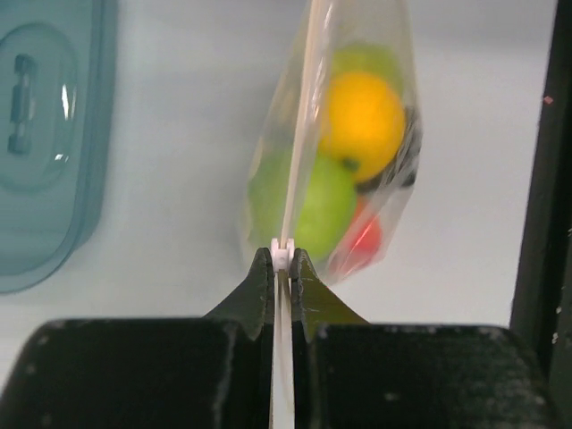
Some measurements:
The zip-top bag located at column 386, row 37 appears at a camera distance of 33.9 cm.
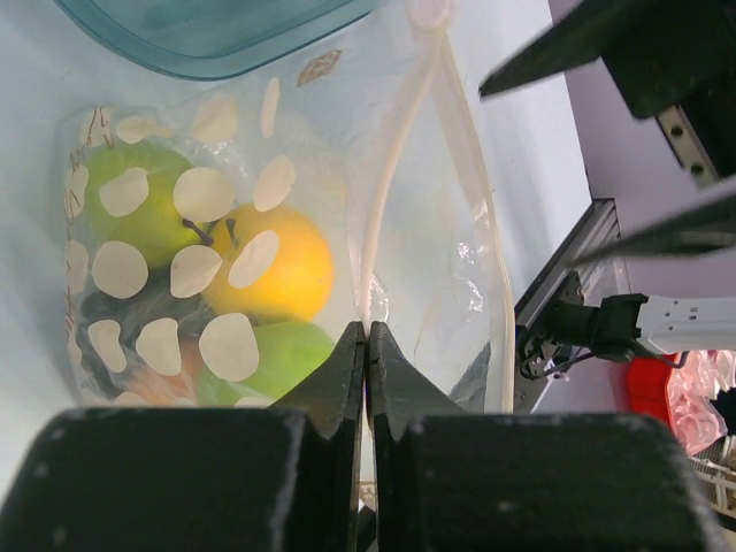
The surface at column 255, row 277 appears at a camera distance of 26.2 cm.
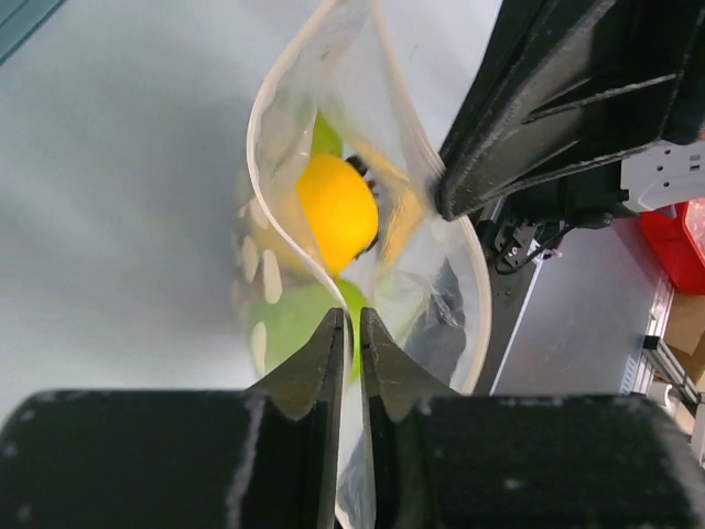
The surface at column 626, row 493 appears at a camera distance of 3.0 cm.
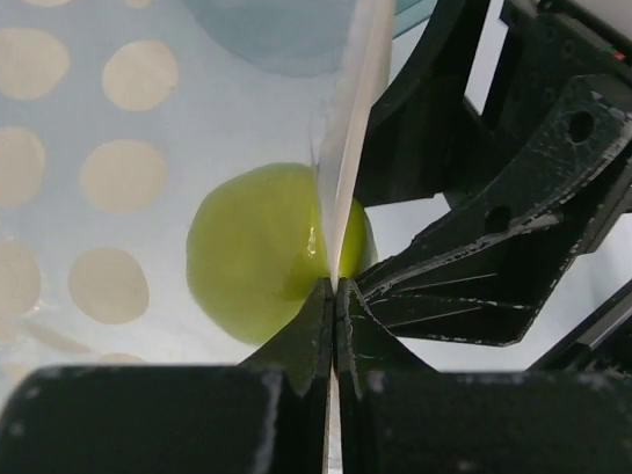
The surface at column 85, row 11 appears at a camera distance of 29.0 cm.
